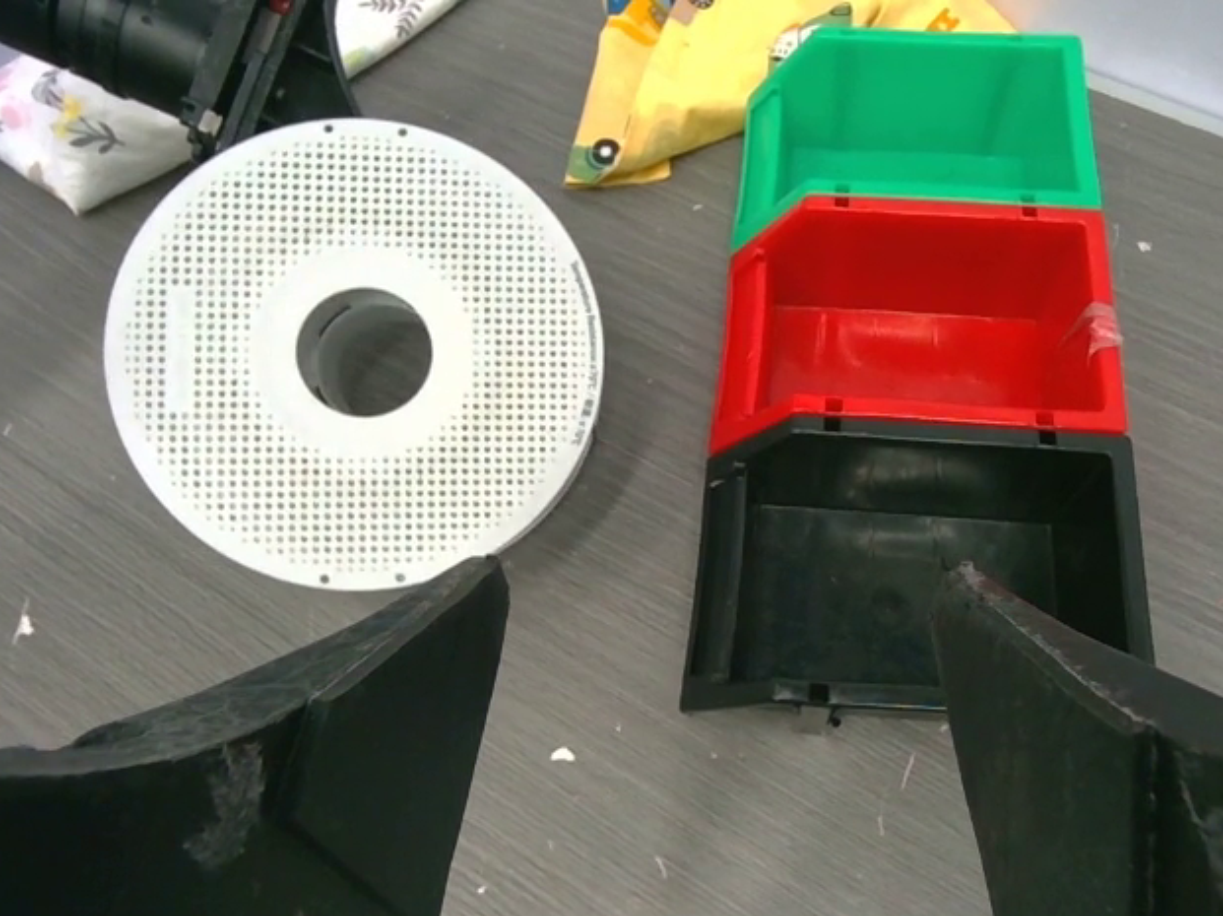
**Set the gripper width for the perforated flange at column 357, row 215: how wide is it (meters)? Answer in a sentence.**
The perforated flange at column 357, row 215 measures 0.179 meters across.

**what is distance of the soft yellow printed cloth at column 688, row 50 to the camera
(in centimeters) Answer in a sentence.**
The distance between the lens and the soft yellow printed cloth at column 688, row 50 is 55.0 centimeters.

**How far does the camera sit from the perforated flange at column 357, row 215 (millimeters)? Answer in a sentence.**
The camera sees the perforated flange at column 357, row 215 at a depth of 335 millimeters.

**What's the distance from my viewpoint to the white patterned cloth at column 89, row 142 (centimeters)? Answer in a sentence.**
The z-distance from the camera to the white patterned cloth at column 89, row 142 is 49.6 centimeters.

